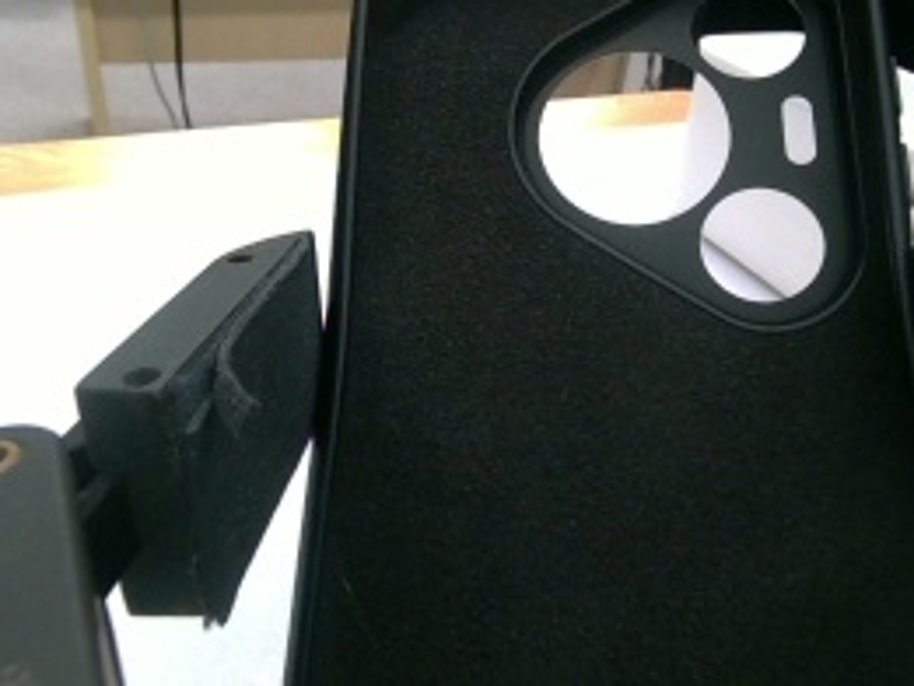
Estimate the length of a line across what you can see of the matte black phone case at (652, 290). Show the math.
Actual span: about 7.4 cm
Edge pixels: (333, 289), (910, 292)
Span in pixels = sqrt((910 - 333)^2 + (292 - 289)^2) = 577 px
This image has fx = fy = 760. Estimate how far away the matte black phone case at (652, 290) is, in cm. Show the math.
Depth = focal length * actual span / span in pixels = 760 * 7.4 / 577 = 9.7 cm
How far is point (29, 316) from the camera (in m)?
0.274
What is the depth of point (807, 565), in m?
0.088
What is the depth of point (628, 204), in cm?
42.0
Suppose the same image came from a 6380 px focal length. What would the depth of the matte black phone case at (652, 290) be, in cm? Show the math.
Depth = focal length * actual span / span in pixels = 6380 * 7.4 / 577 = 81.8 cm
